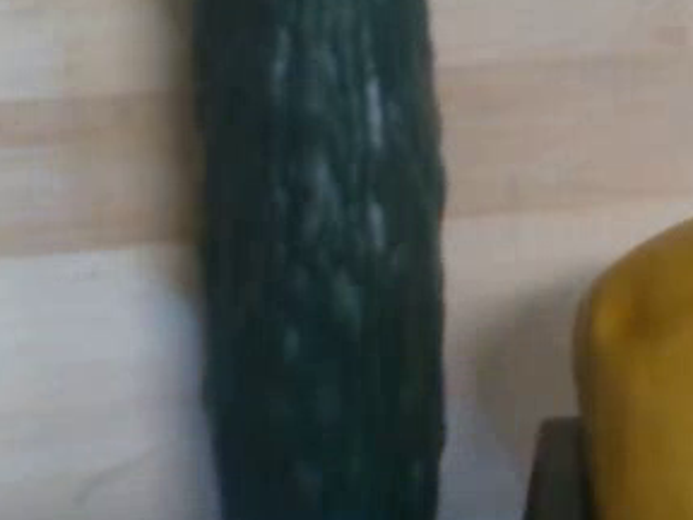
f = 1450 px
Pick the nearer of pixel [172, 439] and the long dark cucumber seen at [311, 123].
Options: the long dark cucumber seen at [311, 123] | pixel [172, 439]
Answer: the long dark cucumber seen at [311, 123]
Give me the direct distance from the long dark cucumber seen at [311, 123] to pixel [489, 444].
Options: 4 centimeters | 6 centimeters | 9 centimeters | 3 centimeters
Answer: 6 centimeters
In terms of depth, which comes first from the camera: pixel [446, 220] or pixel [612, 292]?
Options: pixel [612, 292] | pixel [446, 220]
Answer: pixel [612, 292]
How far is pixel [395, 340] from me, looking through this camera?
Options: 20 centimeters | 5 centimeters | 10 centimeters
Answer: 20 centimeters
Give the 3D distance separating pixel [172, 439] and pixel [612, 292].
Options: 26 centimeters | 19 centimeters | 9 centimeters | 13 centimeters
Answer: 9 centimeters
How much distance separates the camera from pixel [489, 172]?
Options: 23 centimeters | 39 centimeters | 66 centimeters
Answer: 23 centimeters
